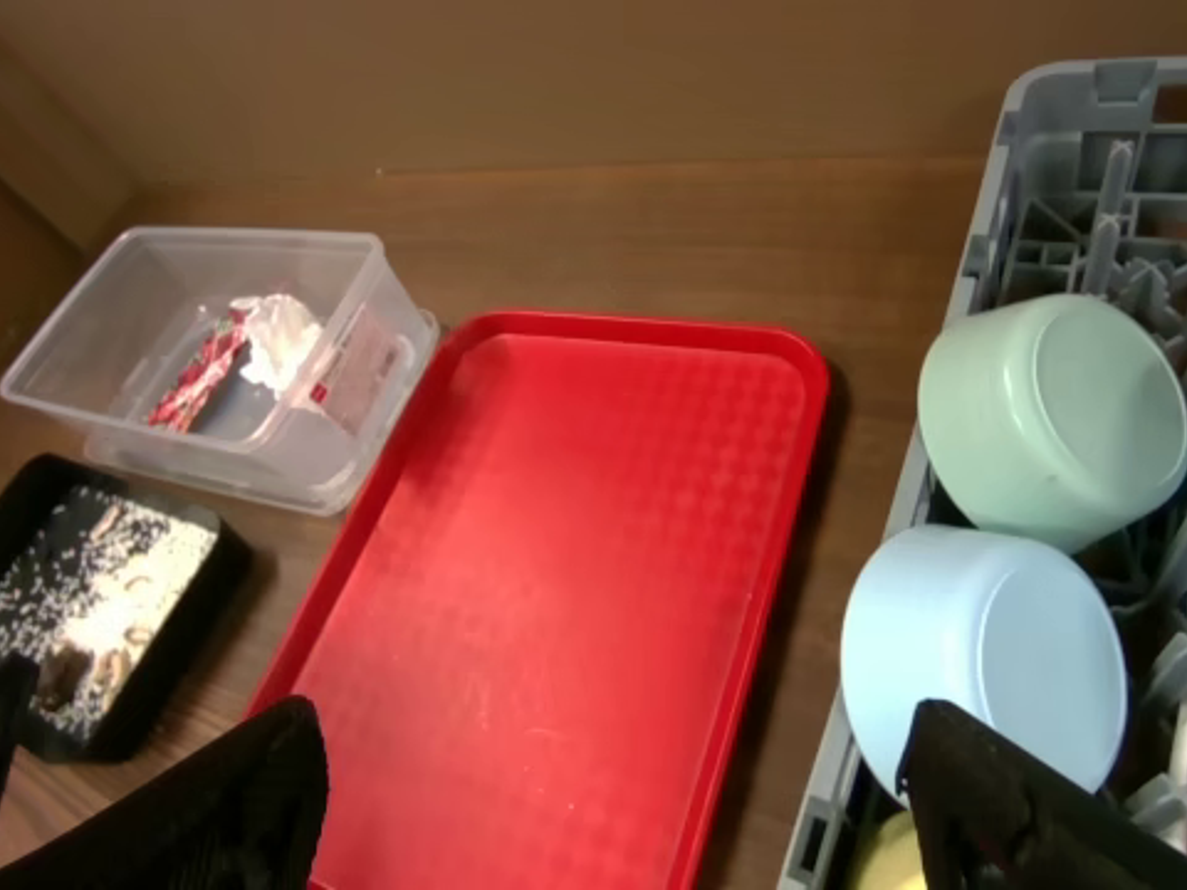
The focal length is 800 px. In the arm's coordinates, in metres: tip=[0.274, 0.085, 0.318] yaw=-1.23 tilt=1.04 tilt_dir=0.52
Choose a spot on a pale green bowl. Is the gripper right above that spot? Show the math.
Pale green bowl: at (1054, 416)
Spot straight below the gripper: below the picture
Offset right in the picture ≈ 0.118 m
Offset up in the picture ≈ 0.161 m
Picture right, in the arm's axes = (cos(yaw), sin(yaw)) = (cos(-1.23), sin(-1.23)) = (0.334, -0.942)
Picture up, in the arm's axes = (-sin(yaw), cos(yaw)) = (0.942, 0.334)
Move = offset right * picture right + offset up * picture up = 0.118 * (0.334, -0.942) + 0.161 * (0.942, 0.334) = (0.191, -0.057) m
New position = tip + move = (0.274, 0.085) + (0.191, -0.057) = (0.465, 0.028) m
Length of the move = sqrt(0.191^2 + (-0.057)^2) = 0.199 m
Lined up (within 0.02 m)? 0.199 >= 0.02, so no
